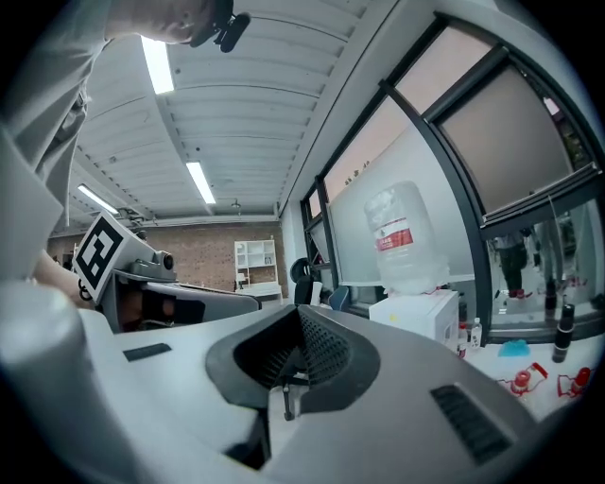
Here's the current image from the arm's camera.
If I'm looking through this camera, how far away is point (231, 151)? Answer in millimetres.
Point (231, 151) sits 1902 mm from the camera.

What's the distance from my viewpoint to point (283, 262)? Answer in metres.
The estimated depth of point (283, 262) from the camera is 3.749 m.

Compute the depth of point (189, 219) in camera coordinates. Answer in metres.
The distance between the lens and point (189, 219) is 3.225 m.

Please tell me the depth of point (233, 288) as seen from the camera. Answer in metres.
Seen from the camera, point (233, 288) lies at a depth of 3.269 m.

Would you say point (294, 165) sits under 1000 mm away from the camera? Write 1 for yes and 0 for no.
0

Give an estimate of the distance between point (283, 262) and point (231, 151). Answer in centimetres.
In the real scene, point (283, 262) and point (231, 151) are separated by 279.0 cm, point to point.

